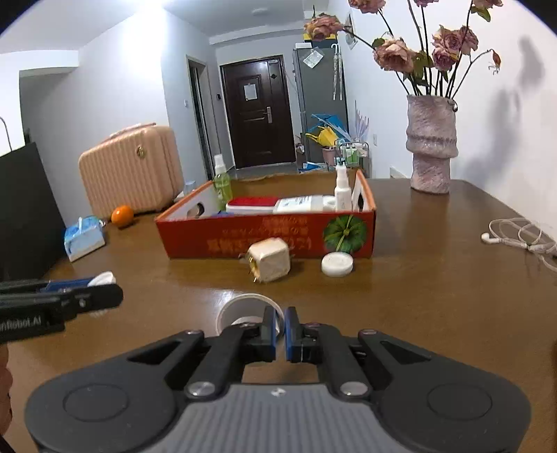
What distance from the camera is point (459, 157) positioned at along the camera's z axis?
663mm

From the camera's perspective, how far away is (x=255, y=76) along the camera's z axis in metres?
3.92

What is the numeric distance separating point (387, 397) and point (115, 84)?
3.53 meters

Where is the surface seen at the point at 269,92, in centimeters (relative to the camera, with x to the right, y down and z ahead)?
(-18.3, -287.0, 407.0)

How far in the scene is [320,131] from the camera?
2.62m

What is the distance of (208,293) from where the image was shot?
31.5 centimetres

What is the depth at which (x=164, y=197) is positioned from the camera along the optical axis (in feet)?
2.08

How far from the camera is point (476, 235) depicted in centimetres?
35.1

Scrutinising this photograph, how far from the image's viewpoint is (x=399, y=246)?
35.6 cm

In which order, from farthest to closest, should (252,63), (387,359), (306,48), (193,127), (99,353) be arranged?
(252,63)
(193,127)
(306,48)
(99,353)
(387,359)

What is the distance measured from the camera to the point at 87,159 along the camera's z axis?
0.56m

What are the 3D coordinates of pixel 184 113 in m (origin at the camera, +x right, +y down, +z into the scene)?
(-1.216, -1.751, 2.808)

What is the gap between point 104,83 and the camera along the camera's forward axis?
2.11m

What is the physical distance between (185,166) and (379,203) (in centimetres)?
288.6

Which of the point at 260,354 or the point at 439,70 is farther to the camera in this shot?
the point at 439,70

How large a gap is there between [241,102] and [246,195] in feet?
14.80

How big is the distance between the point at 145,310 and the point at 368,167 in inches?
82.08

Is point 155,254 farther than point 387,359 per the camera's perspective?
Yes

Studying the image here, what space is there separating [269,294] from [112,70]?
11.350 ft

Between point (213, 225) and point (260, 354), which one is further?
point (213, 225)

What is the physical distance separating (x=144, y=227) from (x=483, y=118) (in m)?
0.95

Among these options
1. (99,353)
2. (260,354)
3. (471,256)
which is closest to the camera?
(260,354)

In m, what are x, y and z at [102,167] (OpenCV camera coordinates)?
(-0.500, -0.237, 0.577)
